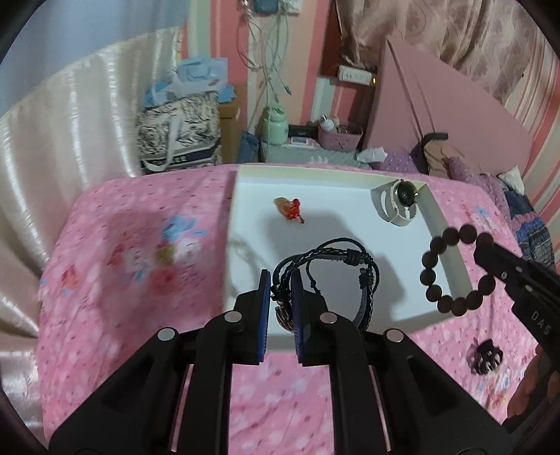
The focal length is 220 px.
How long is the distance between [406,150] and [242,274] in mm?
1027

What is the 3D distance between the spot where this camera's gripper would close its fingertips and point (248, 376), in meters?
0.13

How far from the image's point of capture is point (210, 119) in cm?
49.6

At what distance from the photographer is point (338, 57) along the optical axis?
679 mm

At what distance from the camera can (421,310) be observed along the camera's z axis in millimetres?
223

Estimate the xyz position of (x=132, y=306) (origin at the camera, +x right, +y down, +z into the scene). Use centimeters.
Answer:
(-16.6, 9.3, 18.8)

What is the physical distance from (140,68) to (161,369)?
24.63 inches

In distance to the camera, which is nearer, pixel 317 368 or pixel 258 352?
pixel 258 352

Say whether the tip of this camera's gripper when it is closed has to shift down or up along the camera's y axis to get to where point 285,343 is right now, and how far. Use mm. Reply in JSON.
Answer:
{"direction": "down", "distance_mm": 88}

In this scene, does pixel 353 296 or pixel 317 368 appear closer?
pixel 317 368

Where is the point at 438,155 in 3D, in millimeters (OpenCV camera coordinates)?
(773, -331, 806)

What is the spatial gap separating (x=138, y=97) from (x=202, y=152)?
24.2 cm

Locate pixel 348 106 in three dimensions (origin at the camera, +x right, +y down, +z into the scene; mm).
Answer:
(326, -550, 882)

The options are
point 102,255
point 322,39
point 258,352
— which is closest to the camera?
point 258,352

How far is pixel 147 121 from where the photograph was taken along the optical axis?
0.42 m

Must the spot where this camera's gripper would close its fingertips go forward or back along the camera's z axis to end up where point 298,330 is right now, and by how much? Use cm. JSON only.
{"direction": "back", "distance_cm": 5.9}

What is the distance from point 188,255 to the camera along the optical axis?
24.0 centimetres

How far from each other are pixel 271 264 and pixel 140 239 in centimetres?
17.5

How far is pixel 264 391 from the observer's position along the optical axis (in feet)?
0.54

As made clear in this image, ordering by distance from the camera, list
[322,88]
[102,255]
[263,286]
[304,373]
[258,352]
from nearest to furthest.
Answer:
[258,352], [263,286], [304,373], [102,255], [322,88]

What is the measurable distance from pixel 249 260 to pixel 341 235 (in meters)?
0.13

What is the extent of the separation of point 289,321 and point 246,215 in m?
0.20

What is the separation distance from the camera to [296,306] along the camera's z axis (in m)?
0.09

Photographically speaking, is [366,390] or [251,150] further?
[251,150]

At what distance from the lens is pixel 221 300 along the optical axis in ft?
0.70

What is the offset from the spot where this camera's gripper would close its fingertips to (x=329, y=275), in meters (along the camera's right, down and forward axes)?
(0.059, 0.027, 0.116)

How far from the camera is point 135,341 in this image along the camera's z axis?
0.17 metres
